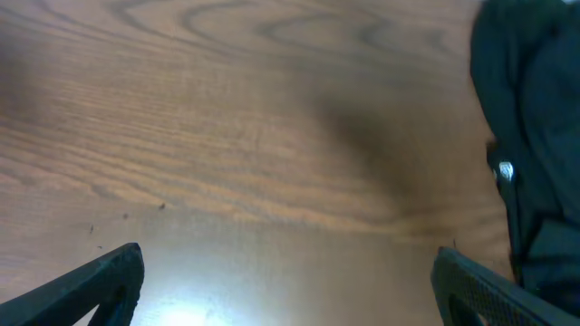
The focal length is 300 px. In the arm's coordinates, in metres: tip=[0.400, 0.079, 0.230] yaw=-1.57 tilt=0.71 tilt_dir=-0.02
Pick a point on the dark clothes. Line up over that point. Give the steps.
Dark clothes: at (535, 119)
Going straight down, the gripper lands at: (282, 254)
Error right in the image ≈ 0.274 m
Error up in the image ≈ 0.145 m
Image right, in the arm's axes = (cos(yaw), sin(yaw)) = (cos(-1.57), sin(-1.57)) = (0.001, -1.000)
Image up, in the arm's axes = (-sin(yaw), cos(yaw)) = (1.000, 0.001)
Move = error right × image right + error up × image up = 0.274 × (0.001, -1.000) + 0.145 × (1.000, 0.001) = (0.145, -0.274) m
Target = tip + move = (0.400, 0.079) + (0.145, -0.274) = (0.545, -0.195) m
Length of the move = √(0.145² + (-0.274)²) = 0.310 m
Lined up to begin with (within 0.02 m)? 0.310 ≥ 0.02, so no
